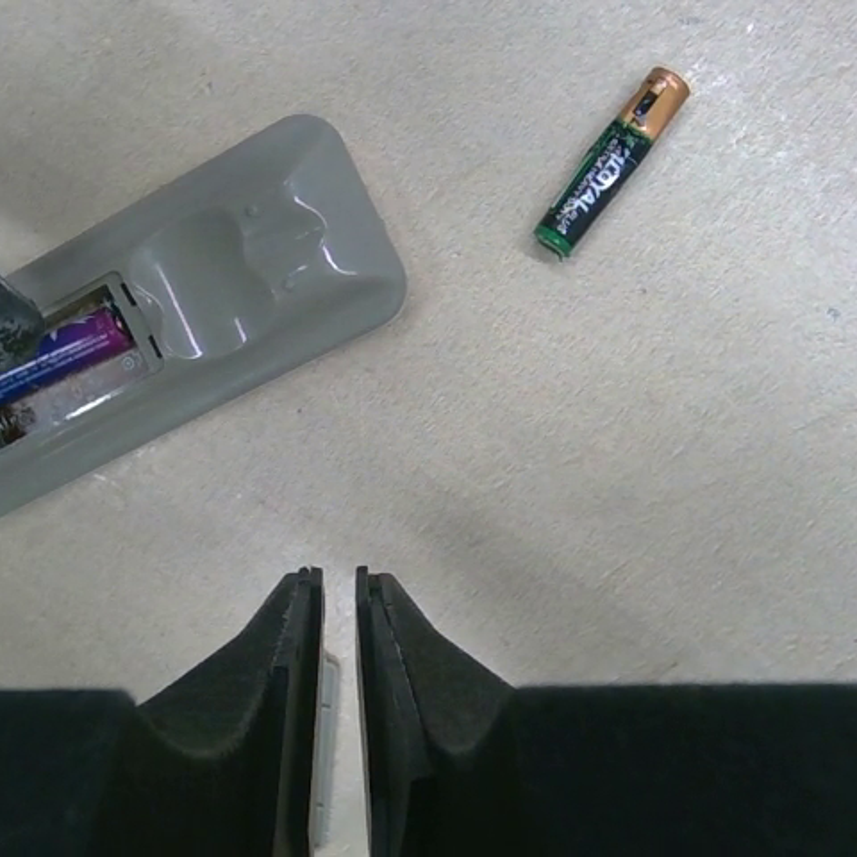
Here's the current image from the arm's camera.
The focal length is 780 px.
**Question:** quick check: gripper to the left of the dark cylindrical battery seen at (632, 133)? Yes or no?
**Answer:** Yes

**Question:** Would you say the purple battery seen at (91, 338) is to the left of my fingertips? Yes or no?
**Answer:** Yes

